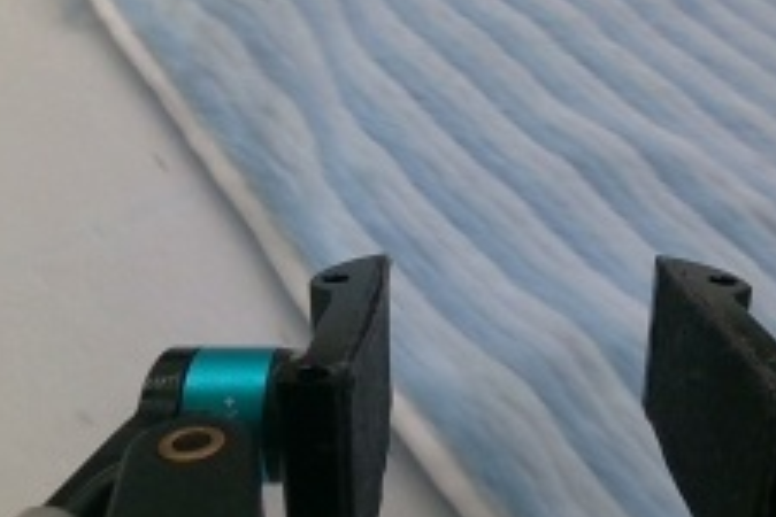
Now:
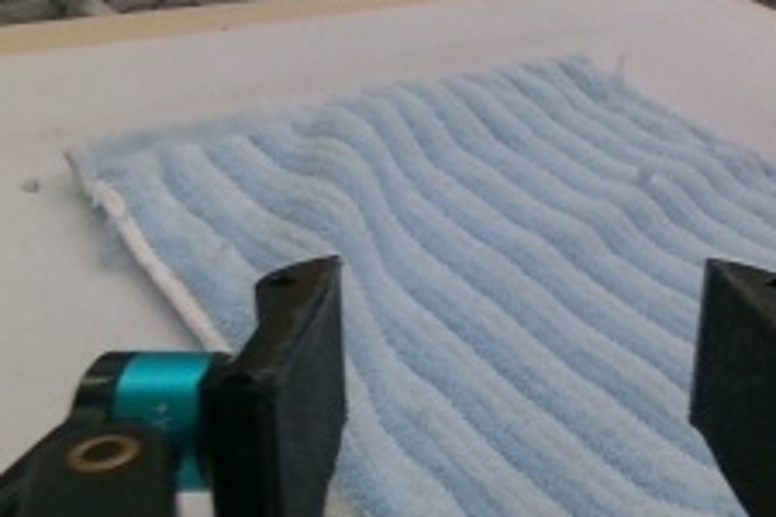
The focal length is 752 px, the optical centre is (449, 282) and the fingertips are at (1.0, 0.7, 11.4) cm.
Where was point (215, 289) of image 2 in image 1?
[169, 42]
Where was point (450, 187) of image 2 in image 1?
out of view
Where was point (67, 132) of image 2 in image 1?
out of view
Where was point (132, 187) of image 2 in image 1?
out of view
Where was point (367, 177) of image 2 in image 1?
out of view
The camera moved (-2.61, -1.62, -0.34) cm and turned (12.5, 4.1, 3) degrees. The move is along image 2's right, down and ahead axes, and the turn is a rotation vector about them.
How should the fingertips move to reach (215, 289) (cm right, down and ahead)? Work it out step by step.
Match in image 1: (169, 42)
Lens distortion: small
Without the rotation = (169, 42) rotated by (-12.5, -4.1, -3) degrees = (111, 225)
Shift in x = 111 − 215 = -104 px
Pixels from centre = 111 − 449 = -338 px
Depth = (focal length × move right − pixels from centre × move ahead) / shift = (752 × (-2.61) − (-338) × (-0.34)) / (-104) = (-1962.72 − 114.92) / (-104) = -2077.64 / (-104) = 20.0 cm
Right of the camera = (x − centre x) × depth / focal length = (215 − 449) × 20.0 / 752 = -6.2 cm
Down from the camera = (y − centre y) × depth / focal length = (289 − 282) × 20.0 / 752 = 0.2 cm
Offset = (right, down, depth) − fingertips = (-6.2, 0.2, 20.0) − (1.0, 0.7, 11.4) = (-7.2, -0.5, 8.6) cm
Would closing now pinch that exact spot? no
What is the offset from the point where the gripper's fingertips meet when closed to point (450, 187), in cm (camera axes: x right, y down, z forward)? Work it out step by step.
Match in image 1: out of view, so can't triangulate
Estimated depth ≈ 27.1 cm
Right of the camera = (x − centre x) × depth / focal length = (450 − 449) × 27.1 / 752 = 0.0 cm
Down from the camera = (y − centre y) × depth / focal length = (187 − 282) × 27.1 / 752 = -3.4 cm
Offset = (right, down, depth) − fingertips = (0.0, -3.4, 27.1) − (1.0, 0.7, 11.4) = (-1.0, -4.1, 15.7) cm
Would closing now pinch that exact spot? no
